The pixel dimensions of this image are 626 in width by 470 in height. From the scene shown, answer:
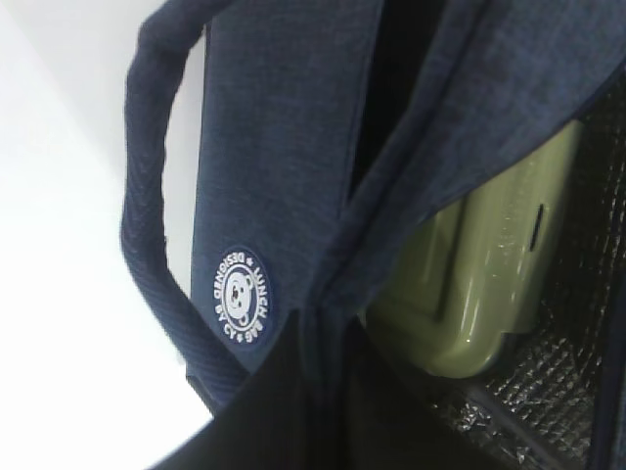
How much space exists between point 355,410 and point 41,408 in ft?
0.76

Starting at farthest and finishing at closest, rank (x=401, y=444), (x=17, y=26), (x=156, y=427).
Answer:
(x=156, y=427) > (x=17, y=26) > (x=401, y=444)

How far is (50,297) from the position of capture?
9.22 inches

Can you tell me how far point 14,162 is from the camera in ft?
0.71

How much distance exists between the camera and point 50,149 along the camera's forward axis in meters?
0.22

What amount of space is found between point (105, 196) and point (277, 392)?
184mm

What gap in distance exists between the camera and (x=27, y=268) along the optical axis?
22.8cm

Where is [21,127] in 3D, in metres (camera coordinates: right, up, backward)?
(-0.129, 0.040, -0.214)

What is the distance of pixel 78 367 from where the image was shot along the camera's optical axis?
246mm

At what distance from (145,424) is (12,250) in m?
0.12

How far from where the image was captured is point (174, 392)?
27.0cm

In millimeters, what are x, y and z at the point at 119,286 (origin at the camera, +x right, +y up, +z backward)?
(-98, -34, -246)

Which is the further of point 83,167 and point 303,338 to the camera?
point 83,167

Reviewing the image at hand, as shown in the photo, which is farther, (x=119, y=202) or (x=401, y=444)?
(x=119, y=202)

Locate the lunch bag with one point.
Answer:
[275,147]

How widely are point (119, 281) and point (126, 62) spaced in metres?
0.11

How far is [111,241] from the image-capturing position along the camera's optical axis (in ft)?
0.79

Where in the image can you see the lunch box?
(479, 284)

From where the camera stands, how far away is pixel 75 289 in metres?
0.24
